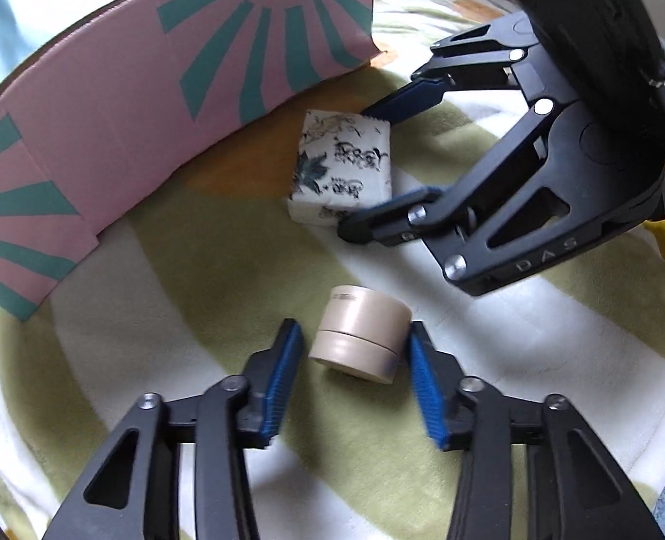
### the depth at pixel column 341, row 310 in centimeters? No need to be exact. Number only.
10

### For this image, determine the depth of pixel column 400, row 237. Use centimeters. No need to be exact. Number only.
11

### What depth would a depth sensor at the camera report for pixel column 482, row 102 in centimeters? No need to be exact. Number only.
17

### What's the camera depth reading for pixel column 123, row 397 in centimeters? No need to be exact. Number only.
10

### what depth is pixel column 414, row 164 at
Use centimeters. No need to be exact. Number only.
16

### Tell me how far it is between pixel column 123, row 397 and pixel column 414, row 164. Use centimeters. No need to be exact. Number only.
19

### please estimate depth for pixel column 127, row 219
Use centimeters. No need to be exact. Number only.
13

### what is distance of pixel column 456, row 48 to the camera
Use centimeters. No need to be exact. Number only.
12

